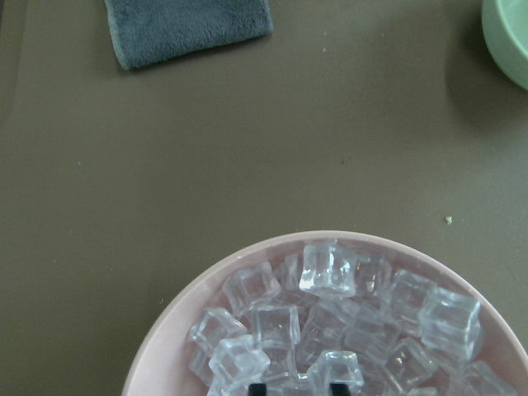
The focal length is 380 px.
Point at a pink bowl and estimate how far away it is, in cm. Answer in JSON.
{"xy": [158, 373], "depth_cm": 20.7}
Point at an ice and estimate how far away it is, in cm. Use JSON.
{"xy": [328, 264], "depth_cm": 19.1}
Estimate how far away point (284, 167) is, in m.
0.290
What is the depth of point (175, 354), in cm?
22.1
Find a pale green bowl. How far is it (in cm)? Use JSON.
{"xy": [505, 16], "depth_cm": 23.2}
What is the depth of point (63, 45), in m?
0.311
